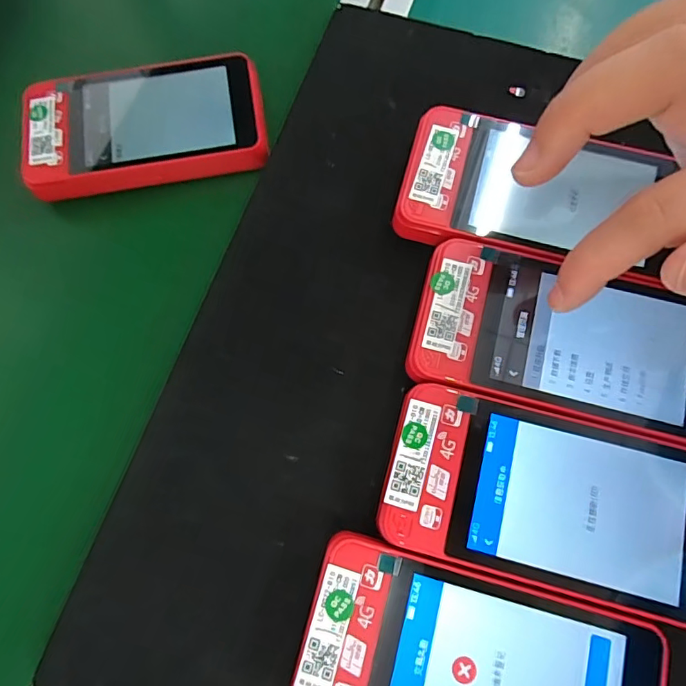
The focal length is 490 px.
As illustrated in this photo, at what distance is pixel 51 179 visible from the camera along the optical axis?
0.779ft

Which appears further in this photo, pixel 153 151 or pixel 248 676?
pixel 153 151

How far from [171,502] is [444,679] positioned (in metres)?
0.118

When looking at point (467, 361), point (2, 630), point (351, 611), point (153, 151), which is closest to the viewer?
point (351, 611)

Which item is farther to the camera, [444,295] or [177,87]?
[177,87]

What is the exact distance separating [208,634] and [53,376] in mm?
1435

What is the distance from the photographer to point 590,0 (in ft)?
0.925

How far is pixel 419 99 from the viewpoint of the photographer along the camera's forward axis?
0.824ft

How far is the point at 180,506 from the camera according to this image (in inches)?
7.79

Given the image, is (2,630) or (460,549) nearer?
(460,549)

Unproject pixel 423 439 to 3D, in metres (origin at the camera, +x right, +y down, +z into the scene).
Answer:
(0.030, 0.036, 0.182)

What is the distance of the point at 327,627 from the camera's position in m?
0.167

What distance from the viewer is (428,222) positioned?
8.11 inches

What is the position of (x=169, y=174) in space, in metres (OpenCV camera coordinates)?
(-0.087, -0.084, 0.246)

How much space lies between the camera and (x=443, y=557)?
172 mm

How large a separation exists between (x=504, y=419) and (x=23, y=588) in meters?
1.403

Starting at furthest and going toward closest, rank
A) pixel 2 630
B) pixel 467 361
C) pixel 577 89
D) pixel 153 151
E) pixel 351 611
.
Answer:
pixel 2 630
pixel 153 151
pixel 467 361
pixel 351 611
pixel 577 89

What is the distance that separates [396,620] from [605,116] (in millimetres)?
171

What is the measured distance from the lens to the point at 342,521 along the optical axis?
0.638 ft

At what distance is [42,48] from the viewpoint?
3.162ft

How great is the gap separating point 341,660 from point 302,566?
0.120 ft

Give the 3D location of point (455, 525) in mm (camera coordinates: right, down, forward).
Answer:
(40, 65, 175)
